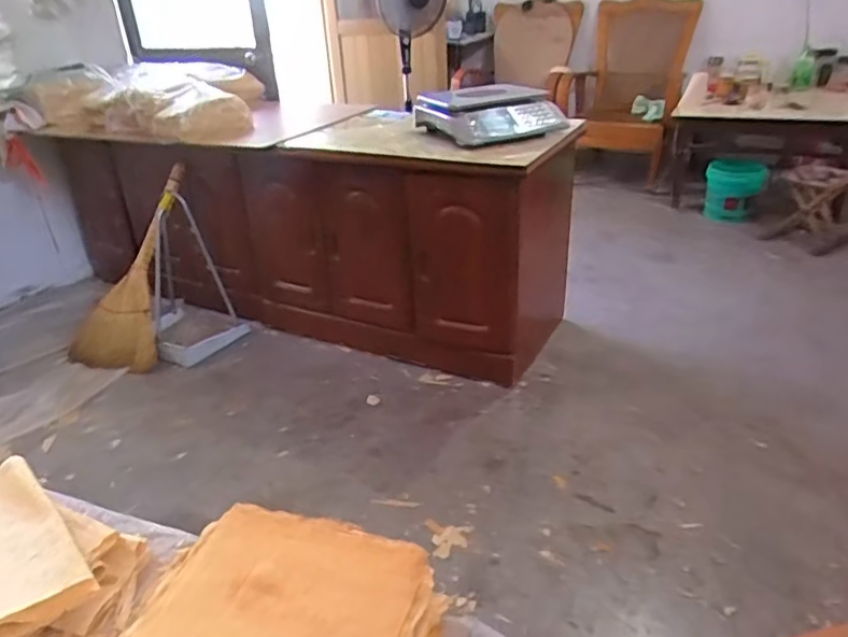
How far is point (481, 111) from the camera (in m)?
1.77
